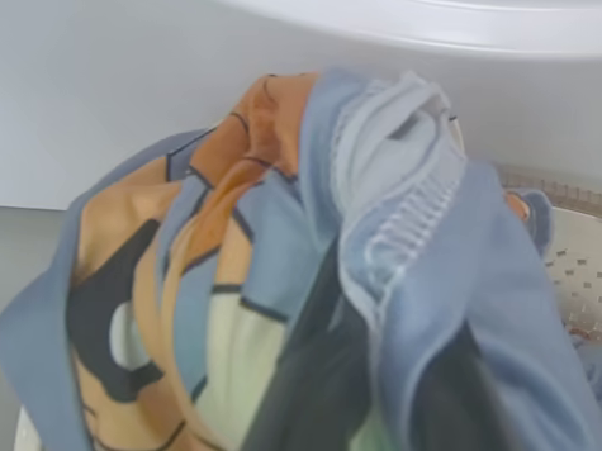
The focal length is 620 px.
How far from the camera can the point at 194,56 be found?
0.226 metres

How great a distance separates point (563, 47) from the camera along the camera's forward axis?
0.698ft

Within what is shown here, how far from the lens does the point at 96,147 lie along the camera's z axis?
302 millimetres

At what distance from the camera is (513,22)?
21.0cm

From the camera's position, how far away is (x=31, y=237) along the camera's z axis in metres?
0.396

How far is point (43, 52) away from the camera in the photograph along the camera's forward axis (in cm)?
23.0

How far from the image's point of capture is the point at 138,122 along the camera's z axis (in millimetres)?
276

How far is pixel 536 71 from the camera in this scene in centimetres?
22.2

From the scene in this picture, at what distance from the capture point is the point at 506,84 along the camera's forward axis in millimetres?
232
